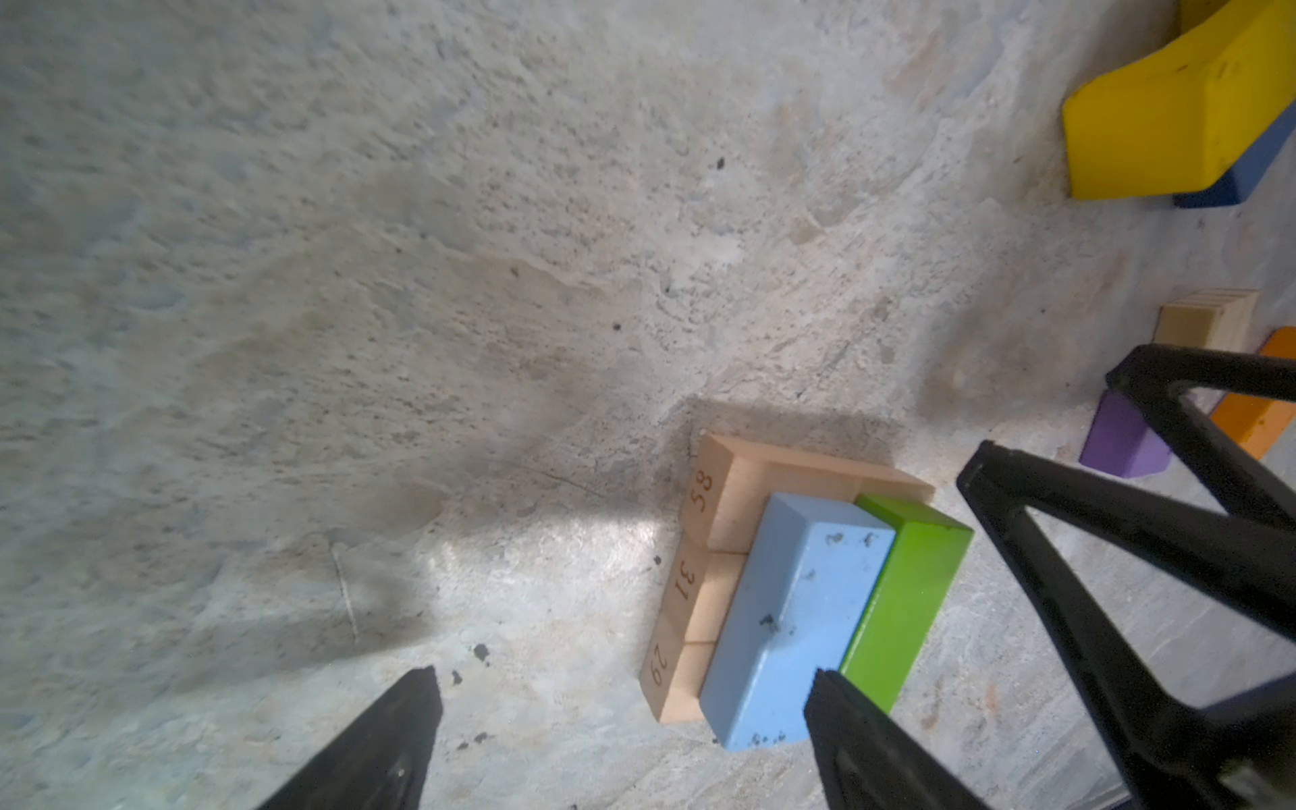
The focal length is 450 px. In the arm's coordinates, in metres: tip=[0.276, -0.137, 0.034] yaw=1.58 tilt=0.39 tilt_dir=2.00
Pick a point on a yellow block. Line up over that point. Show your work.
Yellow block: at (1163, 122)
Where the gripper would land: (581, 605)
Error right in the image ≈ 0.145 m
Error up in the image ≈ 0.112 m
Image right, in the arm's axes = (cos(yaw), sin(yaw)) = (cos(1.58), sin(1.58)) = (-0.009, 1.000)
Image up, in the arm's axes = (-sin(yaw), cos(yaw)) = (-1.000, -0.009)
Move = error right * image right + error up * image up = 0.145 * (-0.009, 1.000) + 0.112 * (-1.000, -0.009) = (-0.113, 0.144) m
New position = tip + move = (0.276, -0.137) + (-0.113, 0.144) = (0.163, 0.007) m
Distance to move = sqrt((-0.113)^2 + 0.144^2) = 0.183 m
Already lined up (within 0.02 m)? 0.183 >= 0.02, so no
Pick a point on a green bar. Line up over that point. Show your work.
Green bar: at (920, 569)
Where the gripper would land: (581, 605)
Error right in the image ≈ 0.082 m
Error up in the image ≈ 0.010 m
Image right, in the arm's axes = (cos(yaw), sin(yaw)) = (cos(1.58), sin(1.58)) = (-0.009, 1.000)
Image up, in the arm's axes = (-sin(yaw), cos(yaw)) = (-1.000, -0.009)
Move = error right * image right + error up * image up = 0.082 * (-0.009, 1.000) + 0.010 * (-1.000, -0.009) = (-0.011, 0.082) m
New position = tip + move = (0.276, -0.137) + (-0.011, 0.082) = (0.265, -0.055) m
Distance to move = sqrt((-0.011)^2 + 0.082^2) = 0.083 m
Already lined up (within 0.02 m)? 0.083 >= 0.02, so no
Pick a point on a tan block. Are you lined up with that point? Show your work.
Tan block: at (677, 662)
Where the gripper would land: (581, 605)
Error right in the image ≈ 0.022 m
Error up in the image ≈ -0.013 m
Image right, in the arm's axes = (cos(yaw), sin(yaw)) = (cos(1.58), sin(1.58)) = (-0.009, 1.000)
Image up, in the arm's axes = (-sin(yaw), cos(yaw)) = (-1.000, -0.009)
Move = error right * image right + error up * image up = 0.022 * (-0.009, 1.000) + (-0.013) * (-1.000, -0.009) = (0.013, 0.022) m
New position = tip + move = (0.276, -0.137) + (0.013, 0.022) = (0.289, -0.115) m
Distance to move = sqrt(0.013^2 + 0.022^2) = 0.026 m
Lined up (within 0.02 m)? 0.026 >= 0.02, so no
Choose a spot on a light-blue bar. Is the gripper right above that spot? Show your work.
Light-blue bar: at (821, 547)
Where the gripper would land: (581, 605)
Error right in the image ≈ 0.047 m
Error up in the image ≈ 0.024 m
Image right, in the arm's axes = (cos(yaw), sin(yaw)) = (cos(1.58), sin(1.58)) = (-0.009, 1.000)
Image up, in the arm's axes = (-sin(yaw), cos(yaw)) = (-1.000, -0.009)
Move = error right * image right + error up * image up = 0.047 * (-0.009, 1.000) + 0.024 * (-1.000, -0.009) = (-0.024, 0.047) m
New position = tip + move = (0.276, -0.137) + (-0.024, 0.047) = (0.252, -0.090) m
Distance to move = sqrt((-0.024)^2 + 0.047^2) = 0.053 m
Lined up (within 0.02 m)? 0.053 >= 0.02, so no
